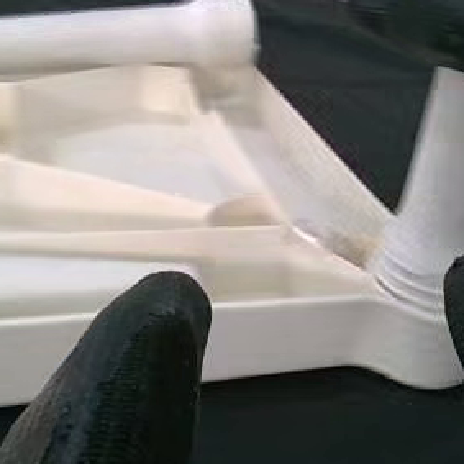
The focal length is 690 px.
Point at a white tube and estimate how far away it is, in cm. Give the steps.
Location: (205, 31)
Edge pixels: (4, 18), (6, 74)
Apparent size = √((6 − 4)² + (74 − 18)²) = 56 px
Physical size ≈ 3.5 cm
Distance from the camera = focal length × physical size ÷ apparent size = 690 × 3.5 ÷ 56 = 43.1 cm
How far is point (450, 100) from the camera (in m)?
0.238
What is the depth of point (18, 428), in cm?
6.7
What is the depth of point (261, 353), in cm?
26.1
